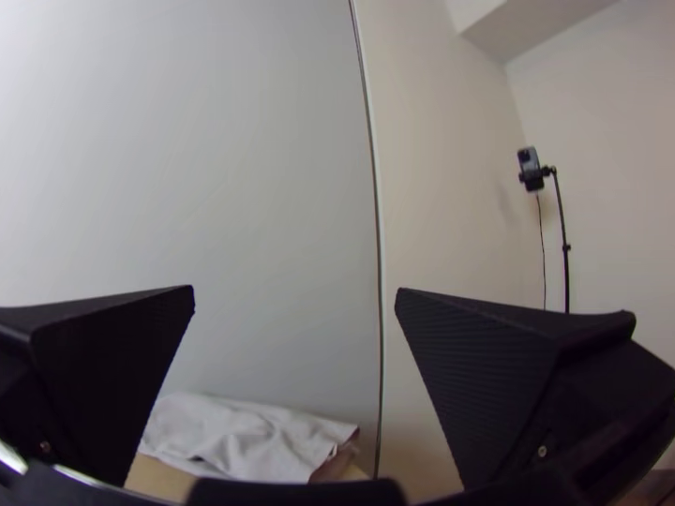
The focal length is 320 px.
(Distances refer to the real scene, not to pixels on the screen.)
- How far would I have to move to get from the spot at pixel x=374, y=189 to the spot at pixel x=545, y=246 in a straight line?
- 97.5 cm
- Can you tell if the spot at pixel x=291, y=96 is more than 100 cm away from the camera? True or false?
- False
- What's the camera's distance to the spot at pixel x=248, y=33?
- 65.0 cm
